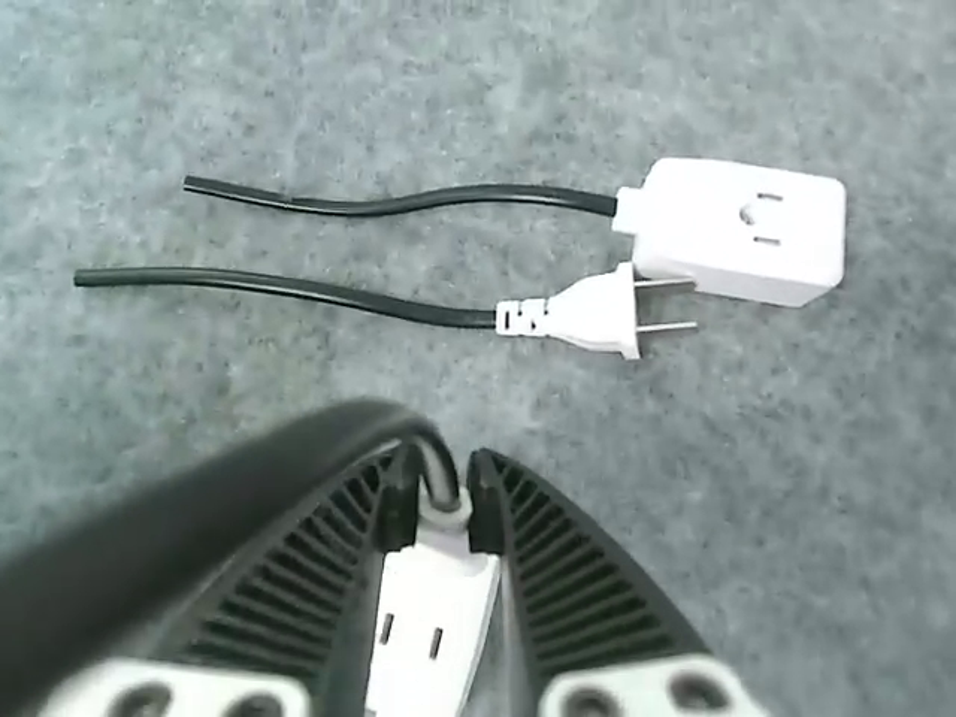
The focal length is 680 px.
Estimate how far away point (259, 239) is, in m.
0.21
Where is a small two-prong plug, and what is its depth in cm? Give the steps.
Pixel: (592, 314)
Edge pixels: (590, 350), (604, 274)
Size in pixels = √((604 - 590)² + (350 - 274)²) = 77 px
True size ≈ 2.1 cm
Depth = focal length × true size / size in pixels = 680 × 2.1 / 77 = 18.5 cm
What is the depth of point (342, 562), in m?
0.10
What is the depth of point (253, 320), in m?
0.20
